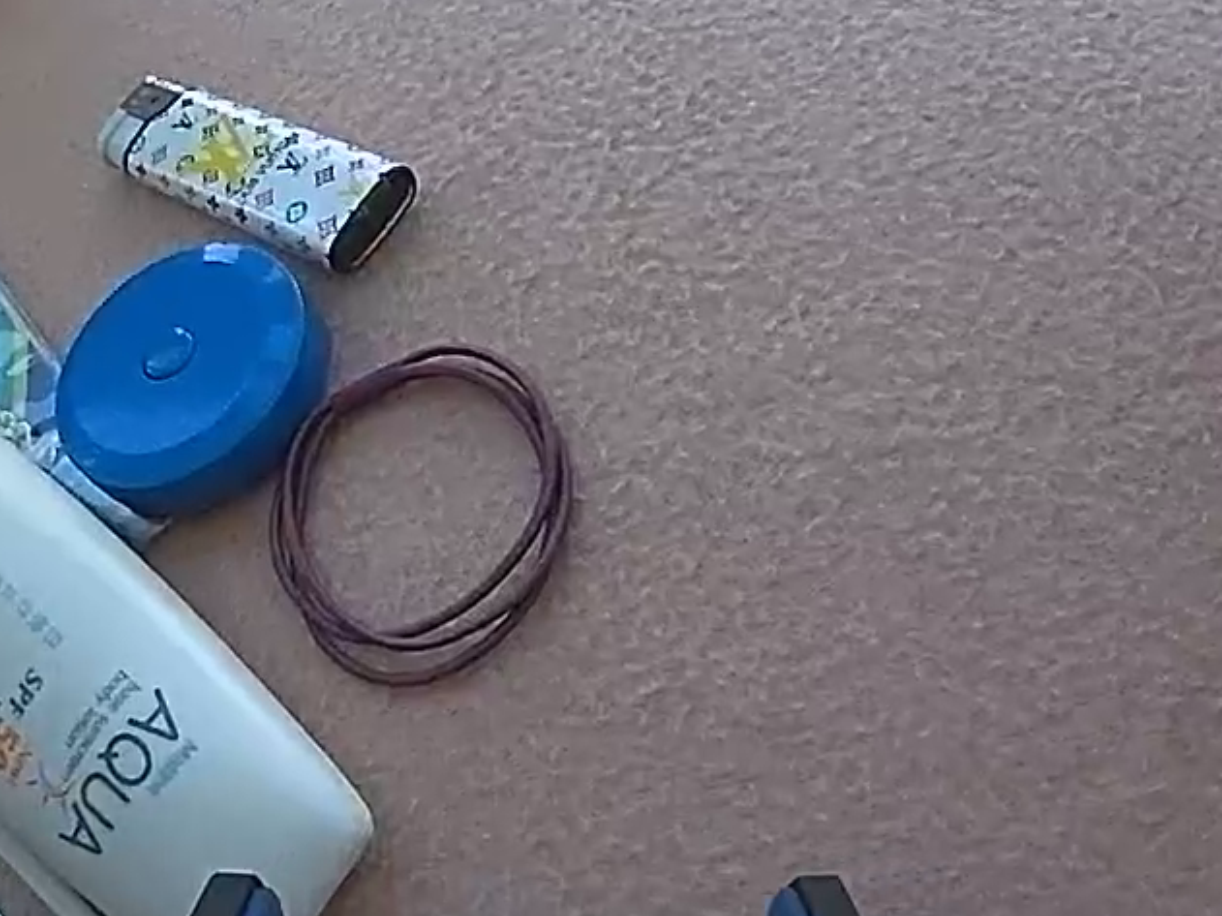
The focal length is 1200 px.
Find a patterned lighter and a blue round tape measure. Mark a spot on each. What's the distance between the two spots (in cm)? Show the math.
Patterned lighter: pixel (324, 200), depth ≈ 19.9 cm
Blue round tape measure: pixel (196, 366), depth ≈ 19.2 cm
Gap in the image plane ≈ 3.7 cm
Depth gap = 19.9 - 19.2 = 0.7 cm
Total distance = √(gap in the image plane² + depth gap²) = √(3.7² + 0.7²) = 3.8 cm
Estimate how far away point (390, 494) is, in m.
0.187
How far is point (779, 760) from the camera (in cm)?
15.2
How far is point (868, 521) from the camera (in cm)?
15.7
